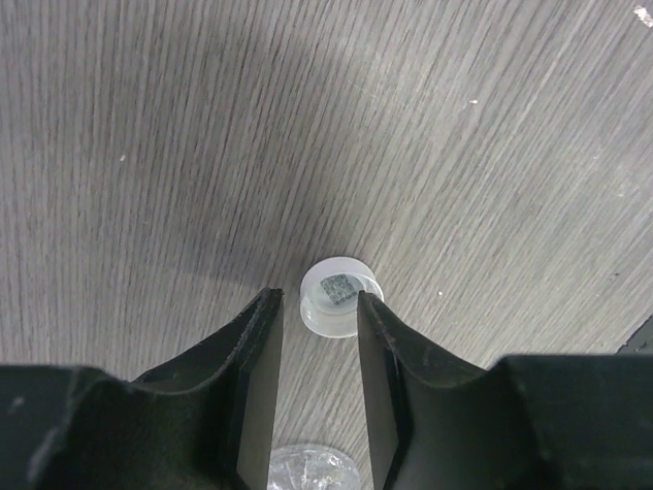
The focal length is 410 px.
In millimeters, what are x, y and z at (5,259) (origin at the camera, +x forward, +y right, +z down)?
(137, -110, 5)

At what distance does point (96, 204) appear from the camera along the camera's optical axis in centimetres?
13.1

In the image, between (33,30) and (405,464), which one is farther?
(33,30)

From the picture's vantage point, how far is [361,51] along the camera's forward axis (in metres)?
0.116

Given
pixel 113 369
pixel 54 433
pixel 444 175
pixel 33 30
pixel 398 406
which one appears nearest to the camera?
pixel 54 433

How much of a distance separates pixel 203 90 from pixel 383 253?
0.083m

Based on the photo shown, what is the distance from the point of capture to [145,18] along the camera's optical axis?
0.349 ft

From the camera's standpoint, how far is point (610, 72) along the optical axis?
12.7 cm

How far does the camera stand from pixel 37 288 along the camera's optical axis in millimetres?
145

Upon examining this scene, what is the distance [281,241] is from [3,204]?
0.292ft

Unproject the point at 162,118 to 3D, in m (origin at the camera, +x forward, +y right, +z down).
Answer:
(0.120, -0.049, -0.038)

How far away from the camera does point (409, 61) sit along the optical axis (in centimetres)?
11.9

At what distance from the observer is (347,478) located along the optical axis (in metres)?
0.230

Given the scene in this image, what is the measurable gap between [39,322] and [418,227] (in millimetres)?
147

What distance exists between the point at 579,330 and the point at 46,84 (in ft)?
0.744

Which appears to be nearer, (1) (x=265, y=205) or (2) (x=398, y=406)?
(2) (x=398, y=406)

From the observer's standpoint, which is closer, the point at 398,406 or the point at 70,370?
the point at 70,370

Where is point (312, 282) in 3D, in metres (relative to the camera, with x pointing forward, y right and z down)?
(0.152, -0.005, 0.014)

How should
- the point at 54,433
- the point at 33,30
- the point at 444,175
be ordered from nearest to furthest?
the point at 54,433, the point at 33,30, the point at 444,175

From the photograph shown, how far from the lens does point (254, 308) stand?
118 millimetres

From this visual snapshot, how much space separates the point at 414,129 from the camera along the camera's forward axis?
13.0cm

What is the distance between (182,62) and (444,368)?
104mm

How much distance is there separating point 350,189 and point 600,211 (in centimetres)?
9.9
